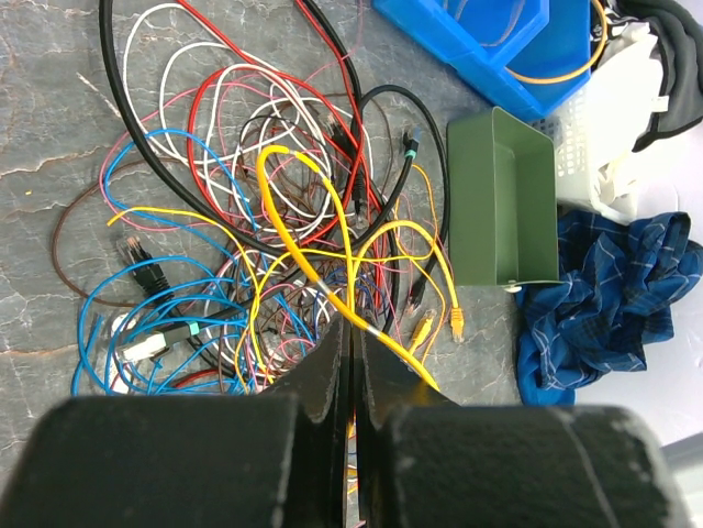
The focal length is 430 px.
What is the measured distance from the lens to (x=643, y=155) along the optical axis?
0.655m

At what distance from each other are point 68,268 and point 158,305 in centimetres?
5.0

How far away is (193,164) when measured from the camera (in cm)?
27.1

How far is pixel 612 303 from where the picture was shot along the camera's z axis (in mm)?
643

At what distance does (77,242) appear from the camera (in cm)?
23.3

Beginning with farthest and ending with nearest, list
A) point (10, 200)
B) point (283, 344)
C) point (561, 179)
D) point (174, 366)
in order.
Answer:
1. point (561, 179)
2. point (283, 344)
3. point (174, 366)
4. point (10, 200)

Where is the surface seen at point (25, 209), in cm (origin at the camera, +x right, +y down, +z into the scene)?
(-16.9, -2.8, 21.7)

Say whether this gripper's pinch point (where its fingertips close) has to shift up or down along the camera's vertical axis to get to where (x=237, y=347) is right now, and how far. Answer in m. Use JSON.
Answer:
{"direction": "down", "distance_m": 0.036}

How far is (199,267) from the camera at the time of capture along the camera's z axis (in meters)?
0.278

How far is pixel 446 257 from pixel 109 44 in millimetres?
364

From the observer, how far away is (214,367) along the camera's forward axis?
280mm

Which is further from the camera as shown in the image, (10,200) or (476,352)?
(476,352)

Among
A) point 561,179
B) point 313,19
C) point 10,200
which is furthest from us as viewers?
point 561,179

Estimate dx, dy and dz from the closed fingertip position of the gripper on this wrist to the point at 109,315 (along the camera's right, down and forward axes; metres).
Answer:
(-0.139, 0.010, 0.092)

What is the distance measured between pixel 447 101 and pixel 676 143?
465mm

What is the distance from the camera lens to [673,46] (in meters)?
0.607

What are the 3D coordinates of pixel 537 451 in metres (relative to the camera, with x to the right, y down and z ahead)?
(0.013, 0.014, 0.031)

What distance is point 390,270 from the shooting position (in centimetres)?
39.4

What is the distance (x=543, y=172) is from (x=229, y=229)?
0.482 meters

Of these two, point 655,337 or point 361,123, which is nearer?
point 361,123

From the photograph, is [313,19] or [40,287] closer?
[40,287]

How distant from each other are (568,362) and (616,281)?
0.465 feet

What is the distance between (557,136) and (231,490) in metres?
0.675

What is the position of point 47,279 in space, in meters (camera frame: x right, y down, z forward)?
(-0.162, 0.008, 0.223)

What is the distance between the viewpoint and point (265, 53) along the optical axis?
0.324 metres

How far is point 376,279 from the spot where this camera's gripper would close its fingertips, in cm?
24.4

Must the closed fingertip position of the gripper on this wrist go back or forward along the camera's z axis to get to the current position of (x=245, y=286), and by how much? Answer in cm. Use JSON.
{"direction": "forward", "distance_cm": 14.7}
